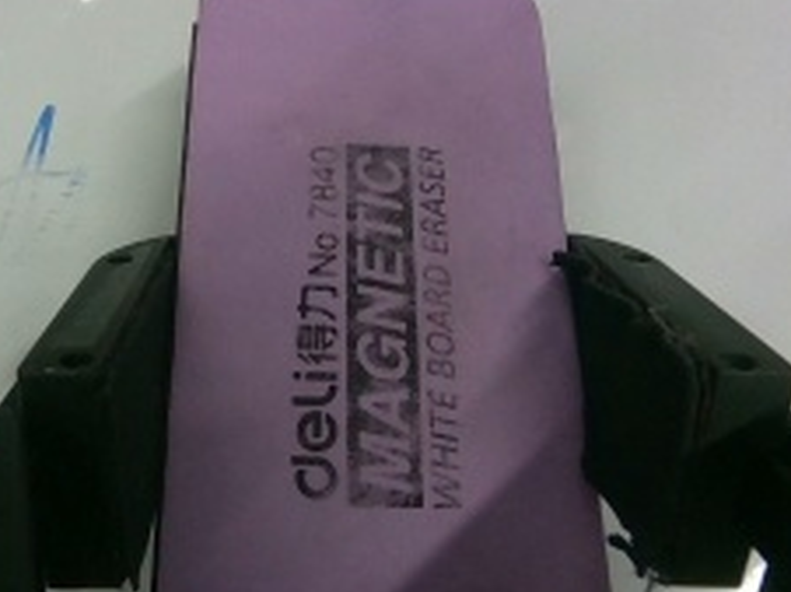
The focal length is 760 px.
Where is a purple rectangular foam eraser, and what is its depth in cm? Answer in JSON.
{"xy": [383, 558], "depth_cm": 7.6}
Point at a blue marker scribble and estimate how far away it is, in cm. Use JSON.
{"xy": [36, 148], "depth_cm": 13.9}
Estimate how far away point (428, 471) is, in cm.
7.9
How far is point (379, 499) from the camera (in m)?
0.08
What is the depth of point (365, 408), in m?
0.08
